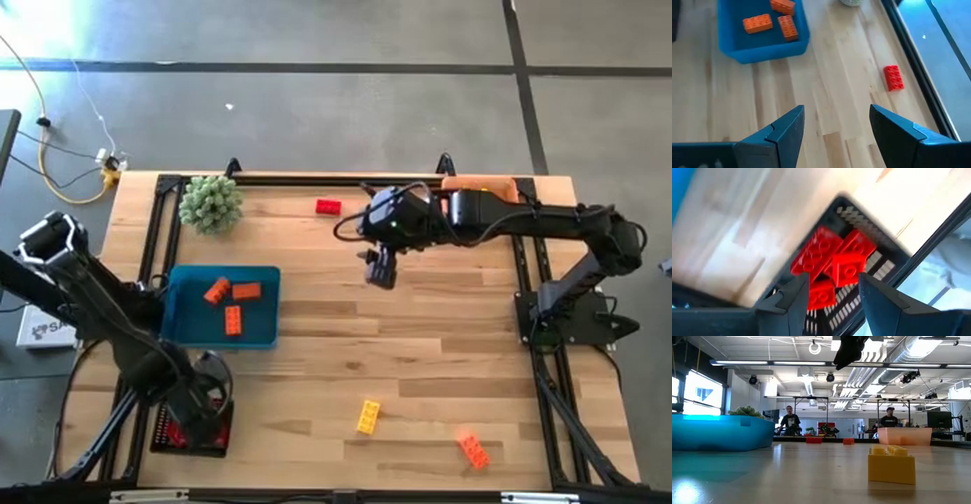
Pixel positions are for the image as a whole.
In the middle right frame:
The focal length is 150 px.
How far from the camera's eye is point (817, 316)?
21.6 cm

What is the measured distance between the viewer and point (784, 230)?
180mm

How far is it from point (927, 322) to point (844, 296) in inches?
6.37

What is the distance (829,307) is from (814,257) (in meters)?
0.10

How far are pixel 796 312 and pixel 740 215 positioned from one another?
0.459ft

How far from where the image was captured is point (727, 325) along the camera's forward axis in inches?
1.40

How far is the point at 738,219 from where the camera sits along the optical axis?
16.6 cm

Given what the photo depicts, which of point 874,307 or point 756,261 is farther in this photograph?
point 756,261

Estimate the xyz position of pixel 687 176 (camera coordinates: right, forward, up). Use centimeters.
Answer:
(-12.5, 13.8, 7.1)

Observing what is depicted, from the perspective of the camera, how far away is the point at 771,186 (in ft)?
0.52

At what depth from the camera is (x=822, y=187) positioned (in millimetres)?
167

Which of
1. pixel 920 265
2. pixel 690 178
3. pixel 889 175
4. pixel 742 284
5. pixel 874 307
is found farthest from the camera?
pixel 920 265

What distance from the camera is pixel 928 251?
22.4cm

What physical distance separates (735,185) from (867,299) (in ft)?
0.53

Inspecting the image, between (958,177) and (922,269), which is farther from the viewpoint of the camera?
(922,269)

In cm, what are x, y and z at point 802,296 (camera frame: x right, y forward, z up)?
(-1.1, 8.1, -2.3)

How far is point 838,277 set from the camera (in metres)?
0.15
